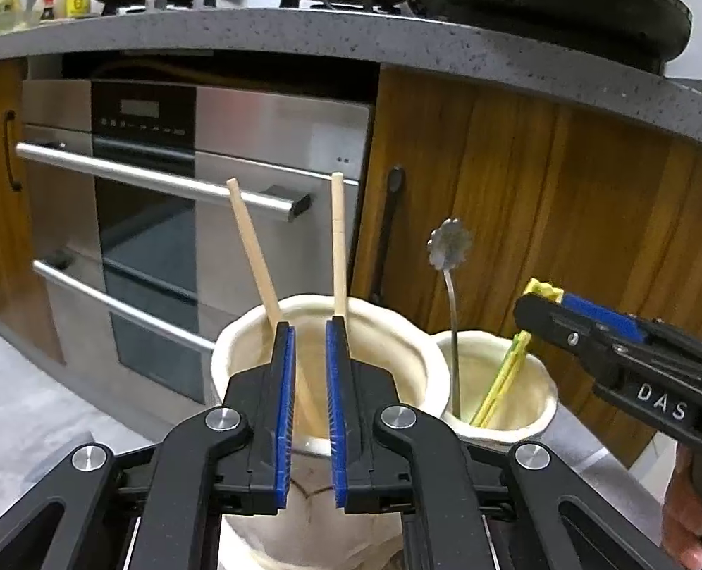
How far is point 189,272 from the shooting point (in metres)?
0.544

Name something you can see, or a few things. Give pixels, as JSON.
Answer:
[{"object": "large holder", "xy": [383, 354]}]

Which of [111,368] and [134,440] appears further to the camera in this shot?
[134,440]

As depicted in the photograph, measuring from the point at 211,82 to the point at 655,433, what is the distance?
70.7 centimetres

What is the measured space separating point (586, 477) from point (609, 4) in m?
0.367

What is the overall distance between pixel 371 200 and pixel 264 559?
333 millimetres

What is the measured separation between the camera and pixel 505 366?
22.0 centimetres

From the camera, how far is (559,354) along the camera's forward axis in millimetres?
436

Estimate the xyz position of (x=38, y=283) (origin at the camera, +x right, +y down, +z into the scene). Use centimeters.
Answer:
(-61.6, 1.7, 70.2)

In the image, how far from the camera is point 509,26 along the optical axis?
300mm

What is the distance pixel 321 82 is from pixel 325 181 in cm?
10.9

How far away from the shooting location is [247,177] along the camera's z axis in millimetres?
454

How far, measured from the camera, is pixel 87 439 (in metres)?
0.773

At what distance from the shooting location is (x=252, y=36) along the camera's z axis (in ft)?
1.160

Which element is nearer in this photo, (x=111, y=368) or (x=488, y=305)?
(x=488, y=305)

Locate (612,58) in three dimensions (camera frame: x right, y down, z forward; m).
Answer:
(0.232, -0.183, 0.286)

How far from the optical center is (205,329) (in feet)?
1.916

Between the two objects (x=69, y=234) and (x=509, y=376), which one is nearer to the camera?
(x=509, y=376)
